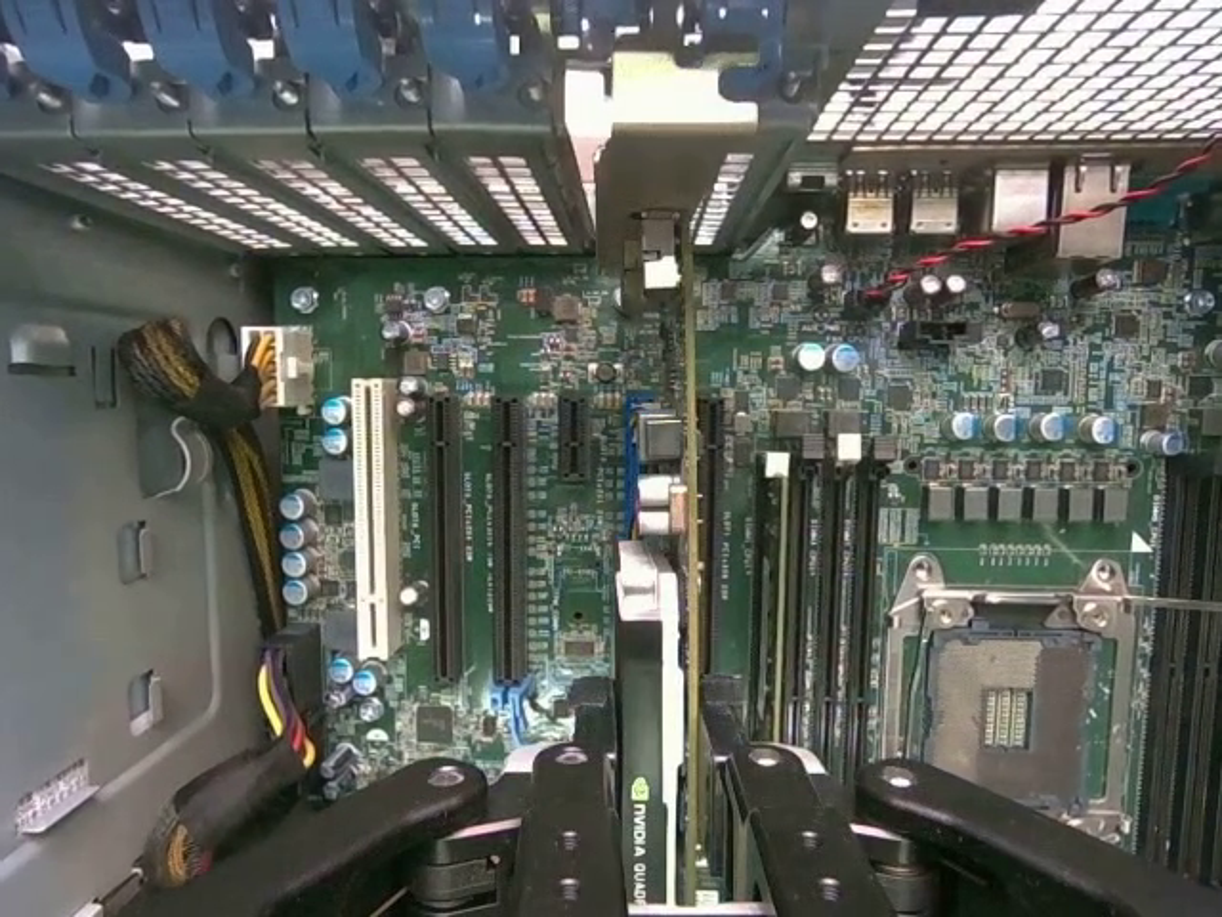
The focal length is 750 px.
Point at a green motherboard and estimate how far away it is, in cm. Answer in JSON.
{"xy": [478, 344], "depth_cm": 23.5}
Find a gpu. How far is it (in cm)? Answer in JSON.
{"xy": [650, 631], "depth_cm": 13.1}
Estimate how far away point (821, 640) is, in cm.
23.6
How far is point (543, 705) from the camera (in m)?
0.244
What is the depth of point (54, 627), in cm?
15.9
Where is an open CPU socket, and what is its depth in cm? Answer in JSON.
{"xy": [1003, 698], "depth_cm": 23.6}
